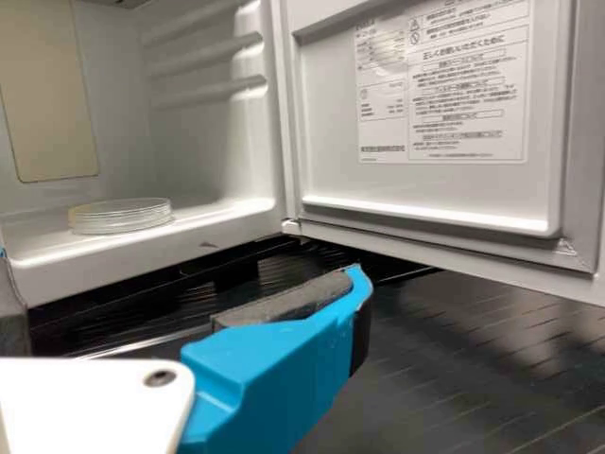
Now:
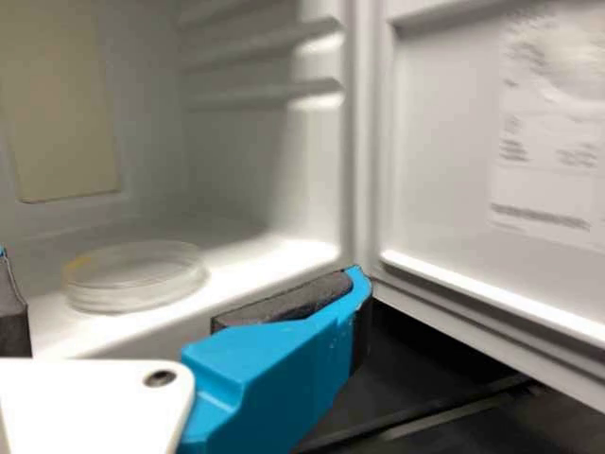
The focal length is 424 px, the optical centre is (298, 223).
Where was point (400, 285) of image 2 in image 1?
[315, 218]
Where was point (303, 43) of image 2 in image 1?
[239, 52]
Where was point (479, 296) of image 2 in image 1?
[357, 209]
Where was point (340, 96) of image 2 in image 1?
[266, 88]
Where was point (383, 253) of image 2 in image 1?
[304, 198]
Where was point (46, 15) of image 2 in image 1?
[39, 36]
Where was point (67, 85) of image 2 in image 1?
[55, 90]
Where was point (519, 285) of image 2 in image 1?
[378, 196]
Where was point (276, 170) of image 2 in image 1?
[225, 148]
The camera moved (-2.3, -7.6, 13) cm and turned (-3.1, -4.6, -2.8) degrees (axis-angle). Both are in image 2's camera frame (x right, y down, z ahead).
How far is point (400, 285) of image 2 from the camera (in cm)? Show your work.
In image 1: (315, 218)
Lens distortion: small
Corrected for the turn = (315, 218) rotated by (3.1, 4.6, 2.8) degrees = (350, 197)
Parallax in y = 197 − 285 = -88 px
Pixels from centre = 197 − 223 = -26 px
Depth = (focal length × move down − pixels from centre × move ahead) ÷ parallax = (424 × (-7.6) − (-26) × 13) ÷ (-88) = (-3222.4 − (-338)) ÷ (-88) = -2884.4 ÷ (-88) = 32.8 cm
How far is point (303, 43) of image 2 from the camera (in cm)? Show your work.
In image 1: (239, 52)
Lens distortion: small
Corrected for the turn = (239, 52) rotated by (3.1, 4.6, 2.8) degrees = (281, 24)
Parallax in x = 281 − 303 = -22 px
Pixels from centre = 281 − 298 = -17 px
Depth = (focal length × move right − pixels from centre × move ahead) ÷ parallax = (424 × (-2.3) − (-17) × 13) ÷ (-22) = (-975.2 − (-221)) ÷ (-22) = -754.2 ÷ (-22) = 34.3 cm
